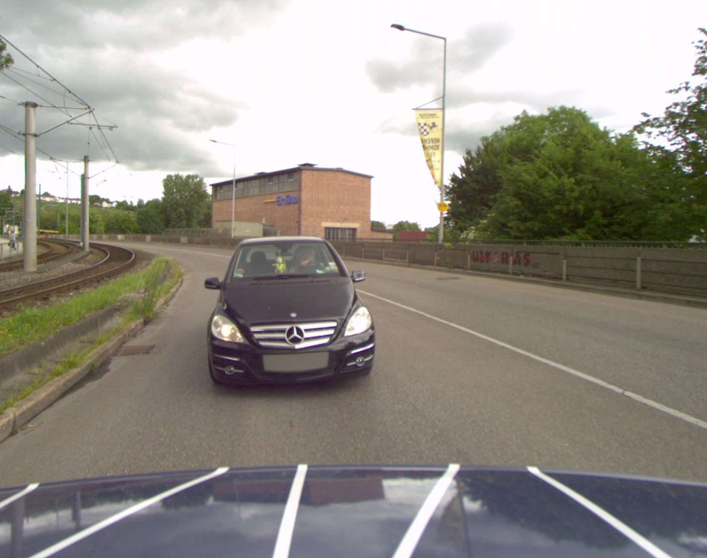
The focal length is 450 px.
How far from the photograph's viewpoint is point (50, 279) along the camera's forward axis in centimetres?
1557

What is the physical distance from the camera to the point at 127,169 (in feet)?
101

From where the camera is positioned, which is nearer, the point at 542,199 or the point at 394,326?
the point at 394,326

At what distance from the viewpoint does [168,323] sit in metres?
8.85

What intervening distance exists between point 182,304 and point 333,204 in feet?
136

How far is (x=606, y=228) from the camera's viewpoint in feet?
71.7

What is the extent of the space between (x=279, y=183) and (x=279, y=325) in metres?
50.1

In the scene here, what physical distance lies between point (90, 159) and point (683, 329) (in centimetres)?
3352

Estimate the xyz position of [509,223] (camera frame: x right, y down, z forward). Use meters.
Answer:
(7.24, -2.70, 22.05)

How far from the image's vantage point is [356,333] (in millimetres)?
4761

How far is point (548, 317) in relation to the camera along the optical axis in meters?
9.09

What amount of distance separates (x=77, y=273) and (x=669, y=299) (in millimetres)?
18883

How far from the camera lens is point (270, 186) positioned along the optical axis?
5354cm

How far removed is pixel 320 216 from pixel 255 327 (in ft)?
154

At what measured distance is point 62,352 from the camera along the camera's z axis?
5.56 meters

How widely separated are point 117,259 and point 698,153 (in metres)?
28.3

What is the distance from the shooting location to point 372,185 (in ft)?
182

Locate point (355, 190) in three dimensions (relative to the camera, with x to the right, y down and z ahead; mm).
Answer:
(-35, -10829, 53701)

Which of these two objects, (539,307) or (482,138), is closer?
(539,307)

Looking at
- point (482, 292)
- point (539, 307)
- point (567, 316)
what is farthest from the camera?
point (482, 292)

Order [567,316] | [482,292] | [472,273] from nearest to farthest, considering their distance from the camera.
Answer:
[567,316] < [482,292] < [472,273]

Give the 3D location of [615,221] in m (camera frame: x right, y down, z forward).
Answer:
(11.25, -2.62, 20.89)
